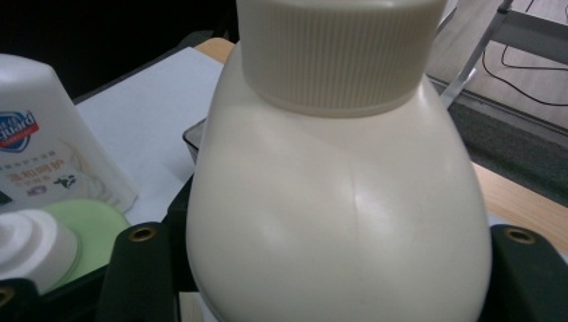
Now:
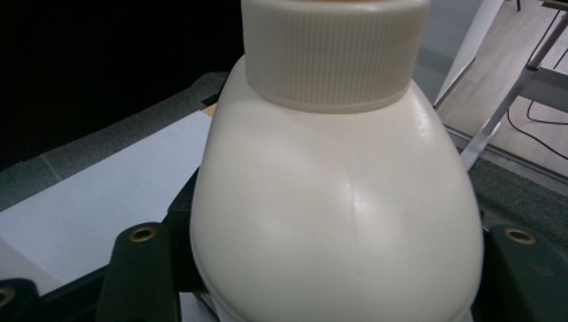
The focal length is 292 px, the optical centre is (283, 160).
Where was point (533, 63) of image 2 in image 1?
[504, 6]
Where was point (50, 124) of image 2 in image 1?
hidden
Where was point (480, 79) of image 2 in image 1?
[460, 29]
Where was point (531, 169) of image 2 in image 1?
[501, 110]
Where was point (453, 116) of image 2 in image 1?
[432, 64]
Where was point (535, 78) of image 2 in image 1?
[505, 21]
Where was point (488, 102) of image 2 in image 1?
[466, 51]
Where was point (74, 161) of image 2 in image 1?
hidden
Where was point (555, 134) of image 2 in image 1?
[526, 78]
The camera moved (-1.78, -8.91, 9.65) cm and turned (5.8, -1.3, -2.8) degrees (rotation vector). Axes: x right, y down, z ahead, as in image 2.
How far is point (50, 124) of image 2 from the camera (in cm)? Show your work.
Same point in image 1: hidden, so can't triangulate
Depth by eye: about 124.9 cm
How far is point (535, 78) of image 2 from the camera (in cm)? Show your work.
Same point in image 1: (505, 21)
Lens distortion: small
Corrected for the turn = (505, 21) rotated by (-5.8, 1.3, 2.8) degrees = (512, 64)
Shift in x = 512 - 535 = -23 px
Pixels from centre = 512 - 283 = 229 px
Depth = (focal length * move right - pixels from centre * move ahead) / shift = (292 * (-1.78) - 229 * 9.65) / (-23) = (-519.76 - 2209.85) / (-23) = -2729.61 / (-23) = 118.7 cm
